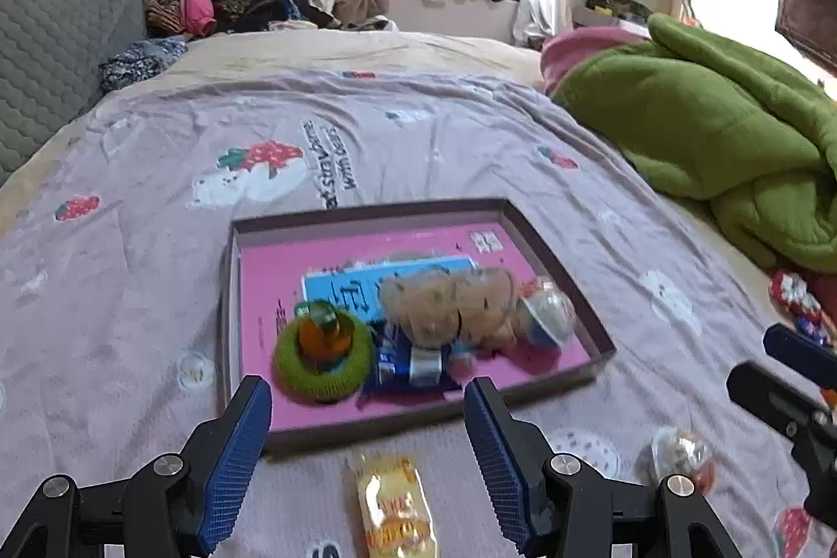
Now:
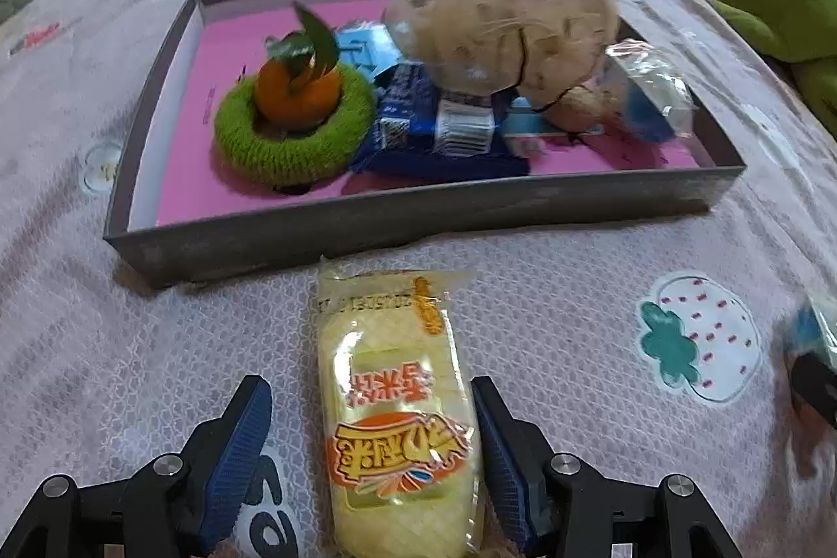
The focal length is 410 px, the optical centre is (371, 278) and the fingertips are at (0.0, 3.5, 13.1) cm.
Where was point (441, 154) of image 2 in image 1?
[413, 385]
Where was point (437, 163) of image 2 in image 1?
[411, 389]
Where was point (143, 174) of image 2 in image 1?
[233, 388]
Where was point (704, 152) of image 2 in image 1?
[592, 342]
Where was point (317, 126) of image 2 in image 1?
[339, 361]
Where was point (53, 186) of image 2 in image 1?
[162, 385]
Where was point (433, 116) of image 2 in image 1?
[408, 361]
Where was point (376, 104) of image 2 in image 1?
[374, 350]
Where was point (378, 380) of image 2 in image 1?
[388, 504]
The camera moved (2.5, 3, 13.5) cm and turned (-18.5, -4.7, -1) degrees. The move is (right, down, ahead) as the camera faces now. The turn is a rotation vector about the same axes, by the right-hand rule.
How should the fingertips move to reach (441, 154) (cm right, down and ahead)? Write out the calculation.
In image 1: (413, 385)
Lens distortion: too large to triangulate
Estimated depth ≈ 14.9 cm
Right of the camera ≈ 2.7 cm
Down from the camera ≈ -4.7 cm
Offset = (right, down, depth) − fingertips = (2.7, -4.7, 14.9) − (0.0, 3.5, 13.1) = (2.7, -8.2, 1.8) cm
Would closing now pinch that exact spot? no
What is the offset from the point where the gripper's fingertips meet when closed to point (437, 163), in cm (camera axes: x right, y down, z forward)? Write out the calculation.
In image 1: (411, 389)
Lens distortion: too large to triangulate
Estimated depth ≈ 15.1 cm
Right of the camera ≈ 2.5 cm
Down from the camera ≈ -4.4 cm
Offset = (right, down, depth) − fingertips = (2.5, -4.4, 15.1) − (0.0, 3.5, 13.1) = (2.5, -7.9, 2.0) cm
Would closing now pinch that exact spot? no
